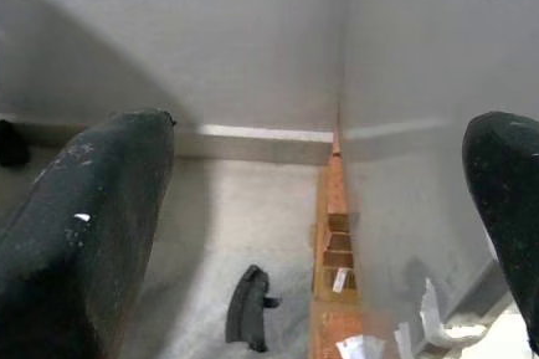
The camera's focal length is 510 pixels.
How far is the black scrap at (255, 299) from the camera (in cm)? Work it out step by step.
Physical size ≈ 10.9 cm
Opposite edges: (244, 342), (263, 270)
Size in the image = √((263 − 244)² + (342 − 270)²) = 74 px
Depth = focal length × physical size / size in the image = 510 × 10.9 / 74 = 75.1 cm
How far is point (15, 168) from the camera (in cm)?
92.9
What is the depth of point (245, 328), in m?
0.763
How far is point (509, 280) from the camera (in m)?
0.085
